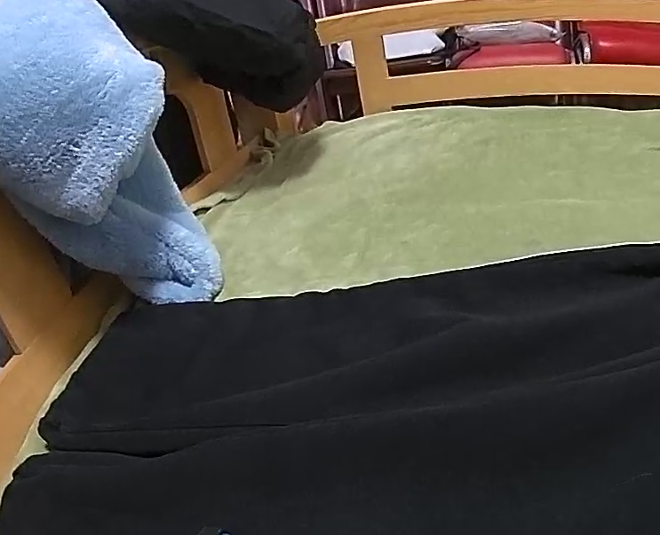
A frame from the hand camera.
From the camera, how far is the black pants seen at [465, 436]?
about 33.1 centimetres
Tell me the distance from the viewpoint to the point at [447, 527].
about 29.3 centimetres
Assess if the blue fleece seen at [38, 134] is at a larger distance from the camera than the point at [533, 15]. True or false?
false
